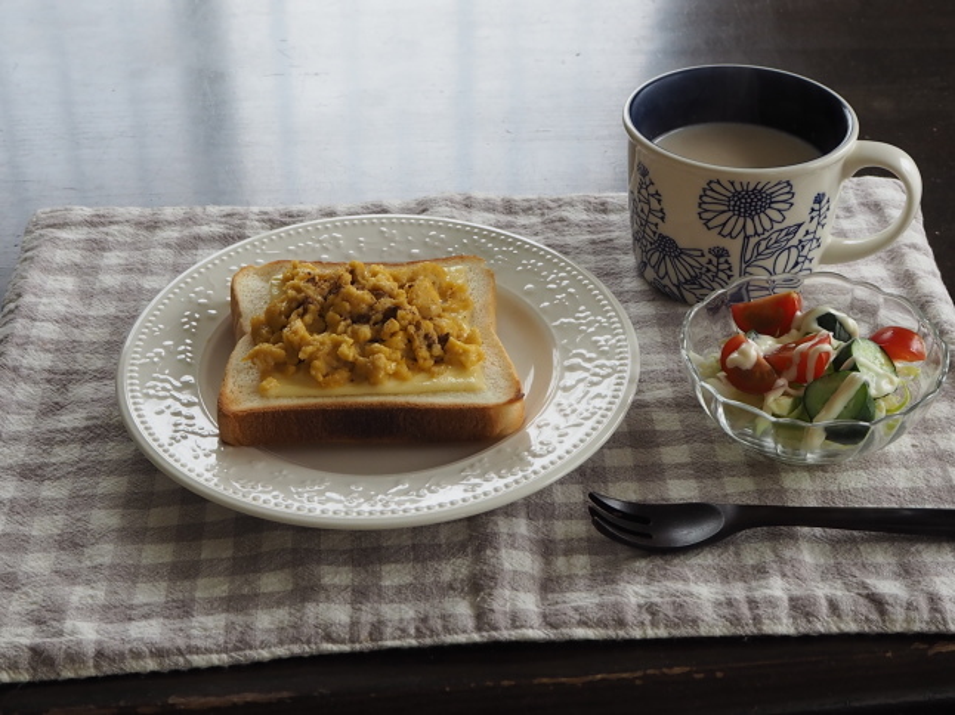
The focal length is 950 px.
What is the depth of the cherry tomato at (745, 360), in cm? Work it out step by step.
Edges: (728, 338), (766, 393)
Physical size ≈ 2.6 cm
Size in pixels = √((766 − 728)² + (393 − 338)²) = 67 px
Depth = focal length × physical size / size in pixels = 950 × 2.6 / 67 = 36.9 cm
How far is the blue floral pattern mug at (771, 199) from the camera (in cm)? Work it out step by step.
Edges: (629, 184), (922, 184)
Physical size ≈ 13.8 cm
Size in pixels = 922 − 629 = 293 px
Depth = focal length × physical size / size in pixels = 950 × 13.8 / 293 = 44.7 cm
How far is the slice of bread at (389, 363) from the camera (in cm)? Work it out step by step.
Edges: (218, 397), (524, 391)
Physical size ≈ 12.1 cm
Size in pixels = √((524 − 218)² + (397 − 391)²) = 306 px
Depth = focal length × physical size / size in pixels = 950 × 12.1 / 306 = 37.6 cm
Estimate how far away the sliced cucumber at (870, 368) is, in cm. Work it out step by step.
Edges: (843, 346), (896, 387)
Physical size ≈ 2.6 cm
Size in pixels = √((896 − 843)² + (387 − 346)²) = 67 px
Depth = focal length × physical size / size in pixels = 950 × 2.6 / 67 = 36.9 cm
